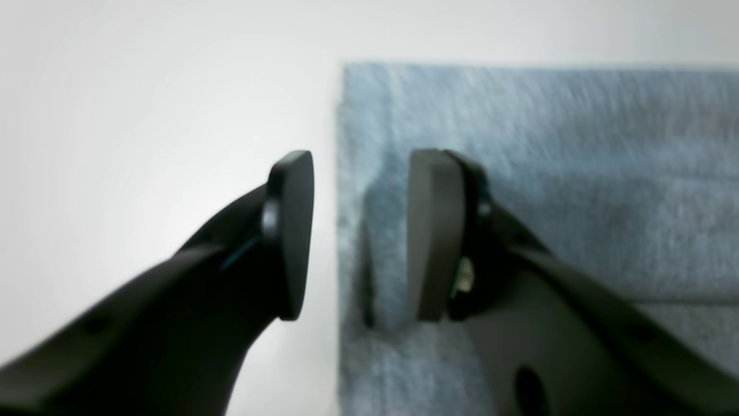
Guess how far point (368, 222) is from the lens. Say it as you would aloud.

Nineteen centimetres.

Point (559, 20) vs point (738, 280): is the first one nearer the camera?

No.

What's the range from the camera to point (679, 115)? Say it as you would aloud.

Nineteen centimetres.

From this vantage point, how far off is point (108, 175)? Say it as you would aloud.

Nineteen centimetres.

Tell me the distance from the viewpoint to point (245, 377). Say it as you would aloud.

Twenty centimetres.

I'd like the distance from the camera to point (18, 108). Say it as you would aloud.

Nineteen centimetres.

